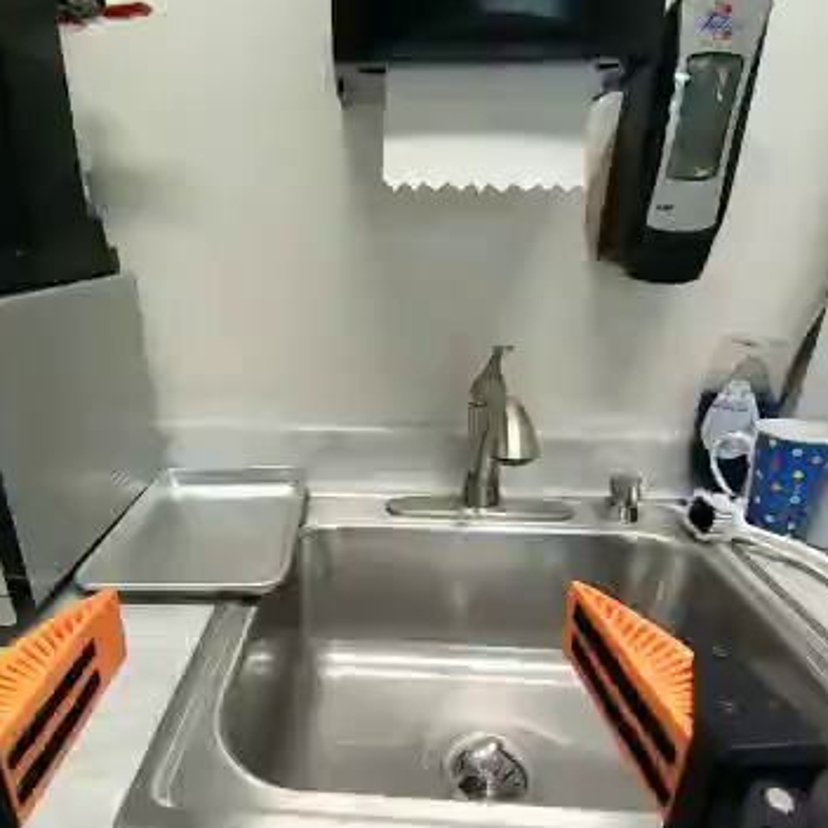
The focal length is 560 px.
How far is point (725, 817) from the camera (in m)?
0.11
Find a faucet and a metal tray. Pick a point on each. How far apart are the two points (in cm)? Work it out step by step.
Faucet: pixel (502, 436), depth ≈ 55.7 cm
Metal tray: pixel (210, 532), depth ≈ 76.3 cm
Difference across the image ≈ 35.7 cm
Depth difference = 76.3 − 55.7 = 20.6 cm
Straight-line distance = √(difference across the image² + depth difference²) = √(35.7² + 20.6²) = 41.2 cm
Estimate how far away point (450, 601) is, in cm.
79.6
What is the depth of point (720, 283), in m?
0.76
